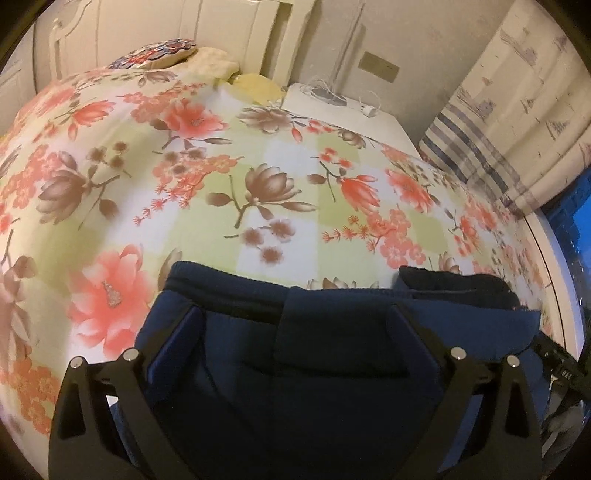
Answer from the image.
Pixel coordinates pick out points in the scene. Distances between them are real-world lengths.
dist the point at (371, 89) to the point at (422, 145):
13.8 in
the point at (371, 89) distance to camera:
32.5 in
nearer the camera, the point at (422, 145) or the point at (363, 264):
The point at (363, 264)
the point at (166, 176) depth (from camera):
7.3 in
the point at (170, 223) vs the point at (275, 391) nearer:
The point at (275, 391)
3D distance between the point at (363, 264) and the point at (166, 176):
7.7 in
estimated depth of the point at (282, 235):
7.2 in
